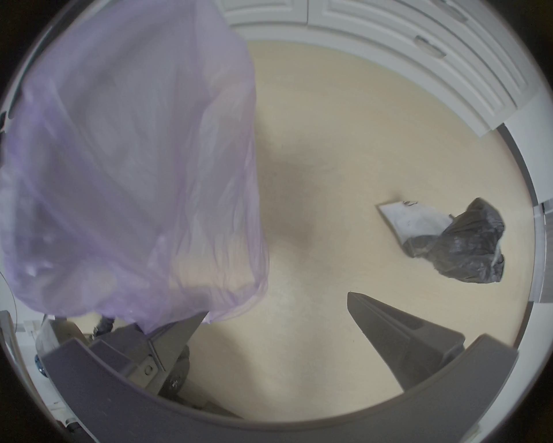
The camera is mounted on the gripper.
<question>Does the point at [248, 346] appear closer to the camera than the point at [368, 119] in this picture?</question>
<answer>Yep.</answer>
<question>From the camera's point of view, is the point at [372, 181] or the point at [338, 344] farther away?</question>
<answer>The point at [372, 181].</answer>
<question>Give the depth of the point at [297, 272] relative to the camera.</question>
<answer>~22.2 centimeters.</answer>
<question>Compute the depth of the point at [392, 267] in camera coordinates.</question>
<answer>~20.8 centimeters.</answer>
<question>How far does the point at [368, 119] sit from the point at [392, 267]?</question>
<answer>~30.7 centimeters.</answer>
<question>Report the point-to-point distance between the point at [372, 181] and the point at [283, 152].</question>
<answer>~17.0 centimeters.</answer>
<question>Give me the range from the camera to the point at [283, 152].</question>
<answer>~25.9 centimeters.</answer>
